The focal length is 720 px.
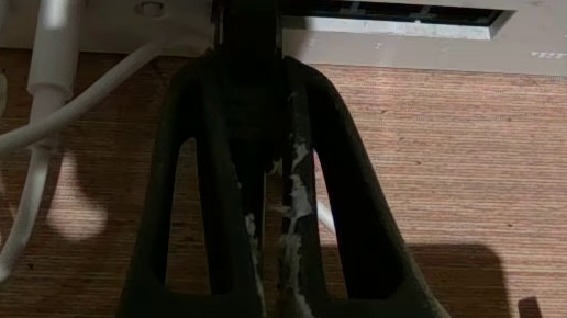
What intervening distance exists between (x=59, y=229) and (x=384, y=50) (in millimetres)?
75

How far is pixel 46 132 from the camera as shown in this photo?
0.382ft

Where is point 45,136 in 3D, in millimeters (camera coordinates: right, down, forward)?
(-40, -4, 117)

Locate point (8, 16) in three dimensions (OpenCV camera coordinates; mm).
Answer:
(-52, -27, 130)

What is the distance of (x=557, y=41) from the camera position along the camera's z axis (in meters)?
0.15

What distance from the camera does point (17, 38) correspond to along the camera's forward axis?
0.14 metres

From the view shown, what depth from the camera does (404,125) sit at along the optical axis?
0.16 meters

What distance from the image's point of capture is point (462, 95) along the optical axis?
6.33 inches

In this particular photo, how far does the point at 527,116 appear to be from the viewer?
0.16 m

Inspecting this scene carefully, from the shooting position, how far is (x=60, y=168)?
0.14 metres

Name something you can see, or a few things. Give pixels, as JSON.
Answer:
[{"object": "ethernet cable", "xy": [122, 75]}]

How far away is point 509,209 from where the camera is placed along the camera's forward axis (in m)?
0.15
